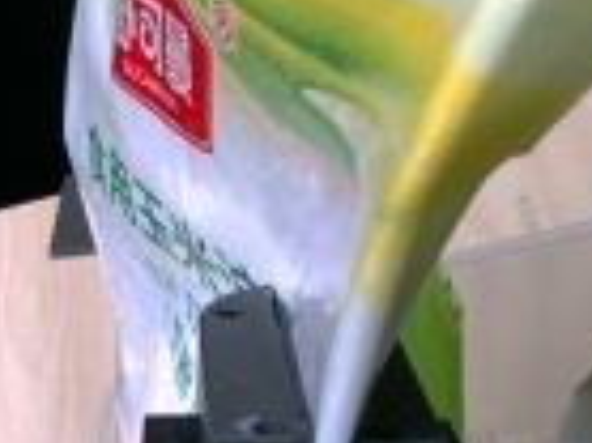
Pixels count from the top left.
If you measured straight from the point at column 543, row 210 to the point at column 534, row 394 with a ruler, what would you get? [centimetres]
9.8 centimetres
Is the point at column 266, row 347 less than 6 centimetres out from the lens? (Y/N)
N
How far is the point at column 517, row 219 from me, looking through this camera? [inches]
13.7 inches
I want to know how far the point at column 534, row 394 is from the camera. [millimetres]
268 millimetres
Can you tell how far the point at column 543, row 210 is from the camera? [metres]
0.348 metres
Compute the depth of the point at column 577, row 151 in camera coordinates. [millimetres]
365 millimetres
